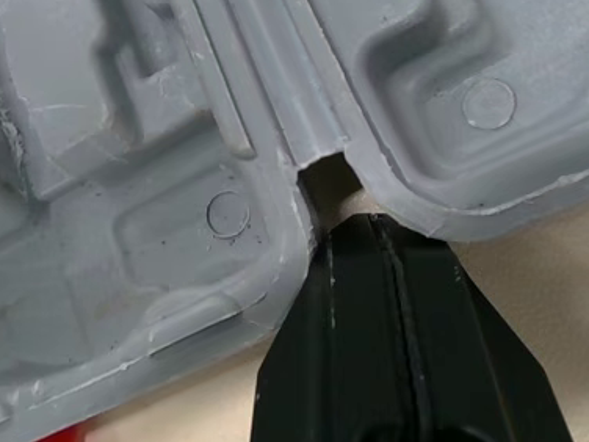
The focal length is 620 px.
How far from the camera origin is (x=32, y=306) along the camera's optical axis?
0.389 feet

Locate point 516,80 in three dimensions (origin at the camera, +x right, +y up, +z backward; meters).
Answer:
(0.033, 0.021, -0.089)

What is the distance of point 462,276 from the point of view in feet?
0.25

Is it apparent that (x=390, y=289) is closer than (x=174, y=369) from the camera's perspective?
Yes

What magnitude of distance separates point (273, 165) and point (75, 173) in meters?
0.04

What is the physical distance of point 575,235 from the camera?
93 mm

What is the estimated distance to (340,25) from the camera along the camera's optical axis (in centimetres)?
8.9

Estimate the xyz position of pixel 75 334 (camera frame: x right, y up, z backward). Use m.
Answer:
(-0.040, -0.021, -0.114)

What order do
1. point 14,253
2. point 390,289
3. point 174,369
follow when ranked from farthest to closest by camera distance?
point 14,253 → point 174,369 → point 390,289

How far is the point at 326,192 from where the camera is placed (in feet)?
0.31

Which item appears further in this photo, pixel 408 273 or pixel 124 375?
pixel 124 375

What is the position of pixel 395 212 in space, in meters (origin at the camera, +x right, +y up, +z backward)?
(0.014, 0.001, -0.084)

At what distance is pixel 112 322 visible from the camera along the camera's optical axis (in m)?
0.11

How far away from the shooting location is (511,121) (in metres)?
0.09

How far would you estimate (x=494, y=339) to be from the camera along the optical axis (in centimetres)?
6.7

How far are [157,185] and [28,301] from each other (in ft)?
0.12

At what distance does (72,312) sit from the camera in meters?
0.12

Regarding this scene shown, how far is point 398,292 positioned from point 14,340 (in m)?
0.08

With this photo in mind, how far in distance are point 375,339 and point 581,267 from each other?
0.05 m

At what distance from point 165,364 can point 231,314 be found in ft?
0.05

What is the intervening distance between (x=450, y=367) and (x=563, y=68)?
0.05 metres

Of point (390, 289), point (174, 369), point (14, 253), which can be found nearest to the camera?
point (390, 289)
